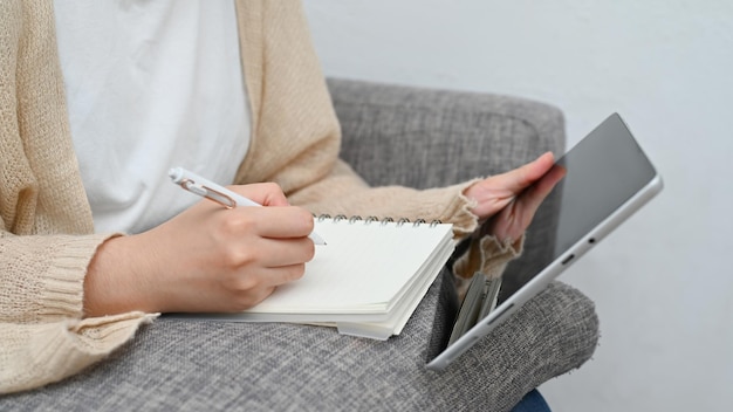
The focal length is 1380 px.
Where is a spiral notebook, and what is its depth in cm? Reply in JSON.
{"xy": [360, 277], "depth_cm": 108.6}
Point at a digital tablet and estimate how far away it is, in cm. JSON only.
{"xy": [577, 231], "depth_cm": 103.8}
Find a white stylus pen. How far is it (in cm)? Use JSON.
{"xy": [217, 193], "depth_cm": 103.5}
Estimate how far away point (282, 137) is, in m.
1.403
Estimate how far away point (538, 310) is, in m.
1.171
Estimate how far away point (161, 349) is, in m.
1.018
